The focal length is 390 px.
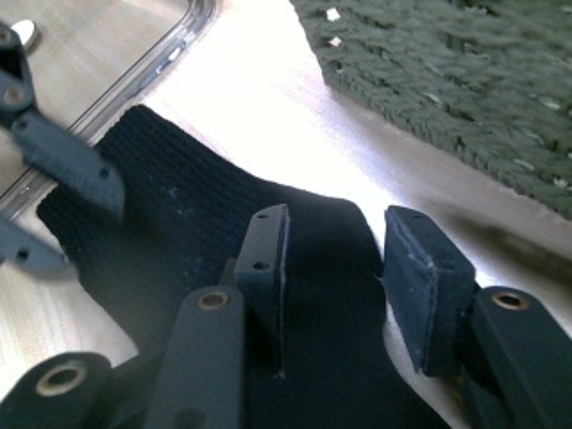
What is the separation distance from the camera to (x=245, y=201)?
0.436ft

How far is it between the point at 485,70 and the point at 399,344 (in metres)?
0.066

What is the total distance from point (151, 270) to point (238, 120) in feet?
0.239

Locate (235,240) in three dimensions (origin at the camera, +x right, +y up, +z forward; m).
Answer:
(-0.016, -0.008, 0.124)

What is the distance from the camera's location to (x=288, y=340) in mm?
99

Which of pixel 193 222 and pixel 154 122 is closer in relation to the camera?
pixel 193 222

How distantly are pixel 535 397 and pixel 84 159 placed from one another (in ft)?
0.436

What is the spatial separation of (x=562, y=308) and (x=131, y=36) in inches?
9.84

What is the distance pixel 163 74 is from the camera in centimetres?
20.4

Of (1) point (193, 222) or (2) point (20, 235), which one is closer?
(2) point (20, 235)

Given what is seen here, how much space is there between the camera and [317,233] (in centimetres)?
11.1

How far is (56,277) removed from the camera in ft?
0.370

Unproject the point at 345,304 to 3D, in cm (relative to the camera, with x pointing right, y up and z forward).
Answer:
(1.5, -2.3, 9.9)

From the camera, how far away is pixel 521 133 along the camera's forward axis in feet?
0.294

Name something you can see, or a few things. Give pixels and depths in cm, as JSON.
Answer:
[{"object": "knit fabric", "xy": [183, 233], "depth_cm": 13.6}]

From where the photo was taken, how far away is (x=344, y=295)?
0.100 metres

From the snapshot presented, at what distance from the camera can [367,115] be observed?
0.465ft

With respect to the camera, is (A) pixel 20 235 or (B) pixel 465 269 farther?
(A) pixel 20 235
